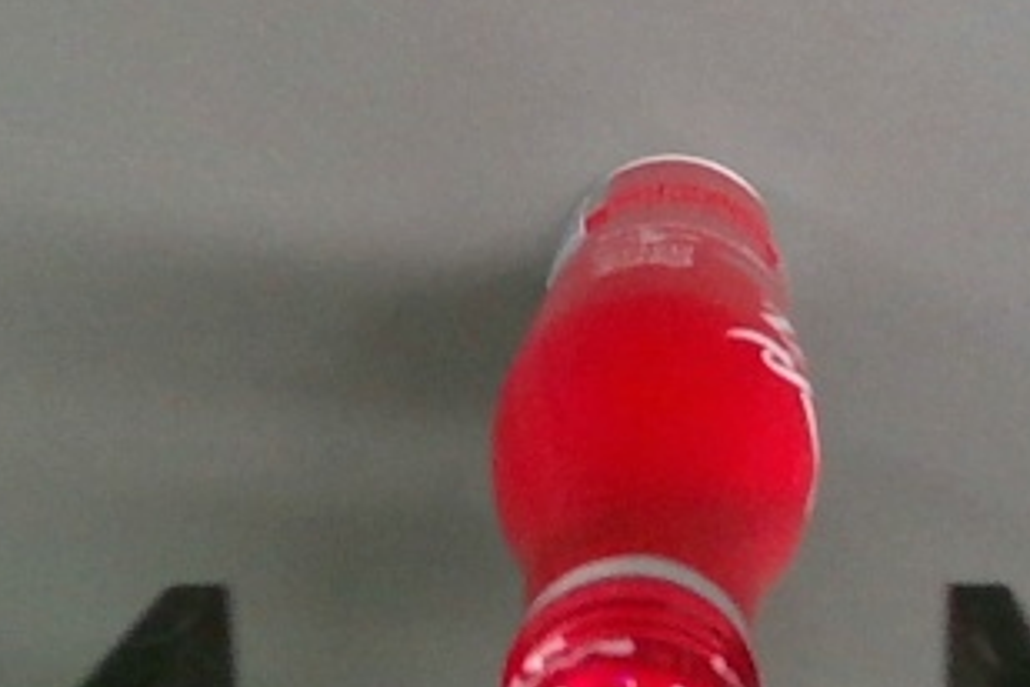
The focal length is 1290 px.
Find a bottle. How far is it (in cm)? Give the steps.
Pixel: (658, 418)
Edges: (505, 523), (801, 523)
Size in the image = 801 − 505 = 296 px
True size ≈ 4.5 cm
Distance = focal length × true size / size in the image = 1290 × 4.5 / 296 = 19.6 cm
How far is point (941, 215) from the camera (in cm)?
30.4
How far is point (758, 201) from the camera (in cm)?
30.0
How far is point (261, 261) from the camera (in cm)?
30.7
